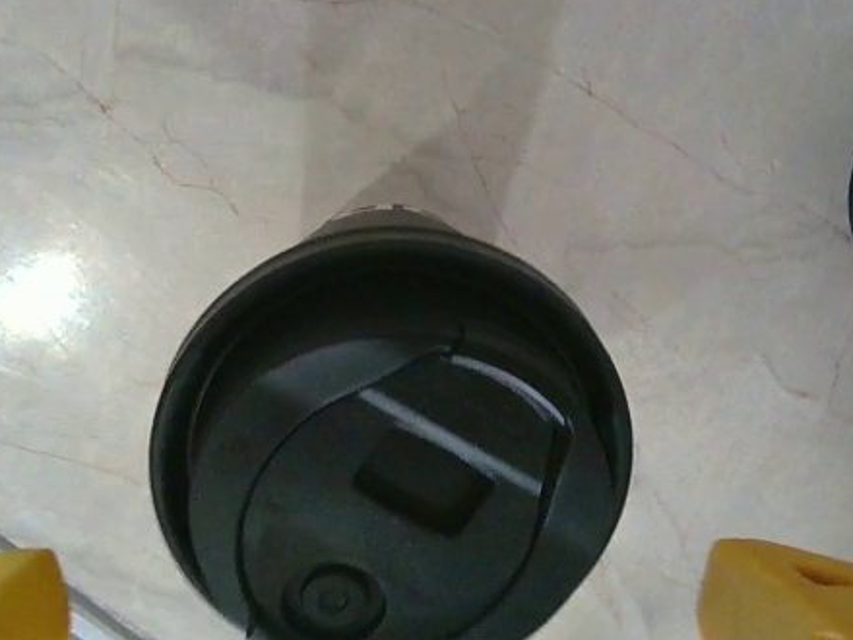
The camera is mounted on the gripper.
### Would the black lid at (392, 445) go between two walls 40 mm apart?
no

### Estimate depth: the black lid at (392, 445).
4.9 in

